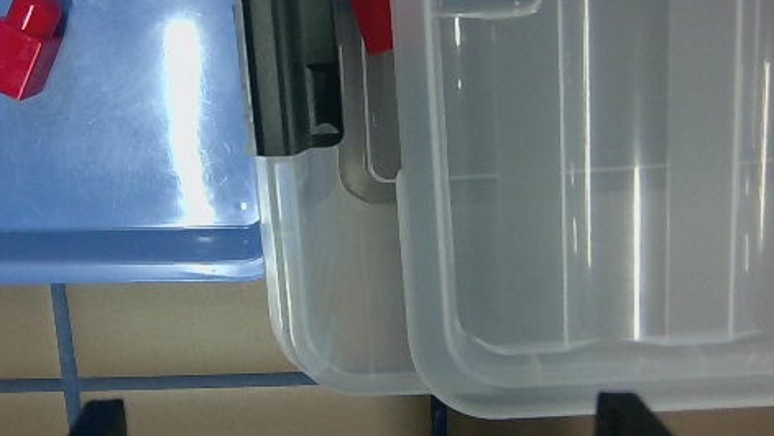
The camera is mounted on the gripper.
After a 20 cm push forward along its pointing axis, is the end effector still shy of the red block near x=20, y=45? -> yes
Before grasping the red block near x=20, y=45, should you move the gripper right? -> no
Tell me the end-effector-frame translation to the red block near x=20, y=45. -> 16.6 cm left; 7.9 cm up; 26.7 cm forward
